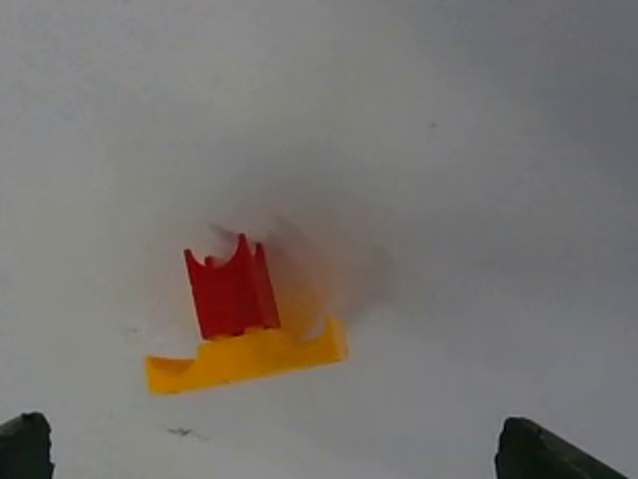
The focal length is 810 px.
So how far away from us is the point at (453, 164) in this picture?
Roughly 19.6 cm.
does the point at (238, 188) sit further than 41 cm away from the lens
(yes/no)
No.
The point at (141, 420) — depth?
Roughly 24.4 cm.
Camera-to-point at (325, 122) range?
Roughly 19.0 cm.
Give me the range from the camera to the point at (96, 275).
Roughly 21.4 cm.
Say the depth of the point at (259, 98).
Roughly 18.7 cm.
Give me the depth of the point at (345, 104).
Roughly 18.8 cm.
